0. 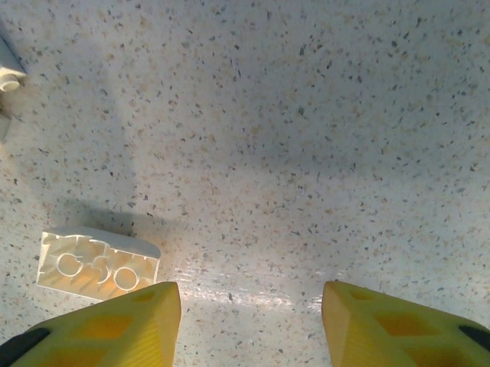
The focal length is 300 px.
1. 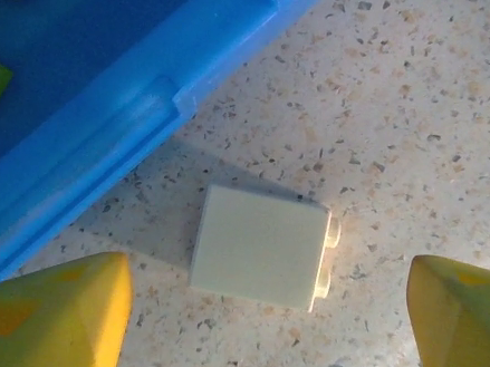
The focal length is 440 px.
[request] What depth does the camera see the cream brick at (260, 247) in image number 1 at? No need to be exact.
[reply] around 130 millimeters
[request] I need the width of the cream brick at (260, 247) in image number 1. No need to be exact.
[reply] around 38 millimeters
